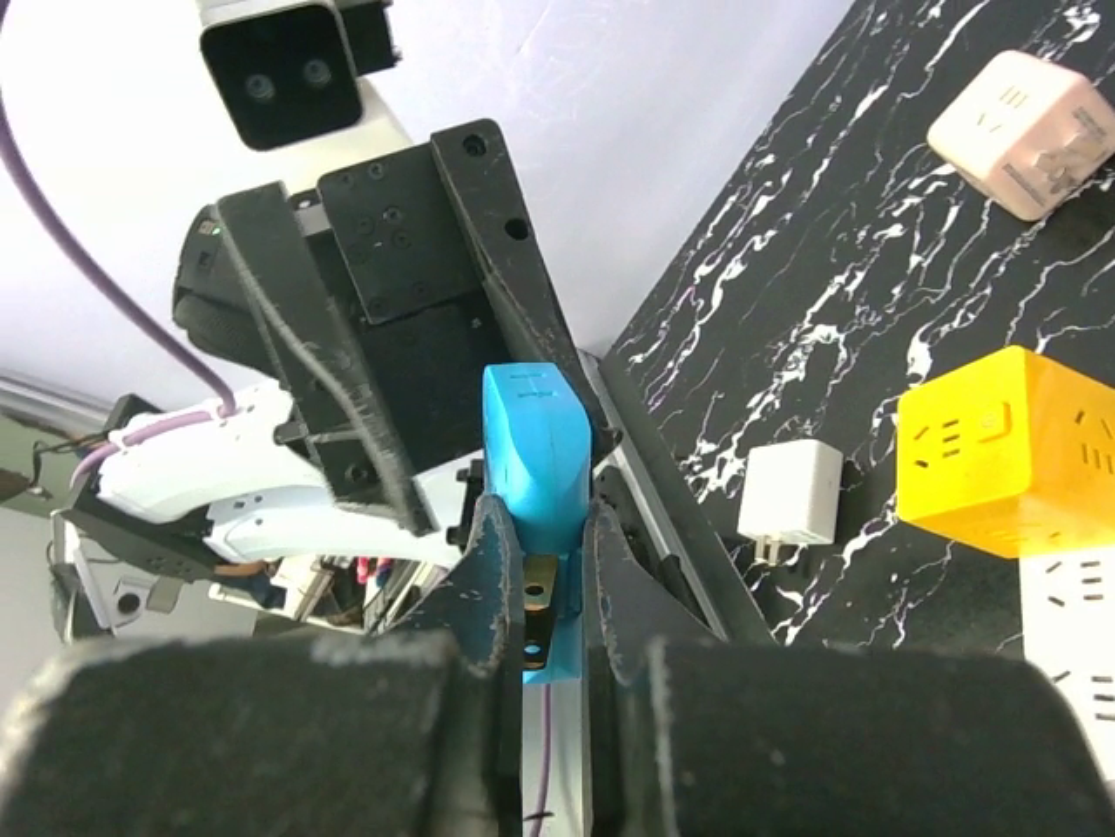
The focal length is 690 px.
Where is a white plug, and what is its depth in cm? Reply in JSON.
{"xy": [791, 487], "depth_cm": 40.1}
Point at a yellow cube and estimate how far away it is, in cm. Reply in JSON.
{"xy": [1007, 436], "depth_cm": 23.9}
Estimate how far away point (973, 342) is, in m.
0.370
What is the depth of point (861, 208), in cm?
48.1
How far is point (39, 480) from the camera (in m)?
0.802
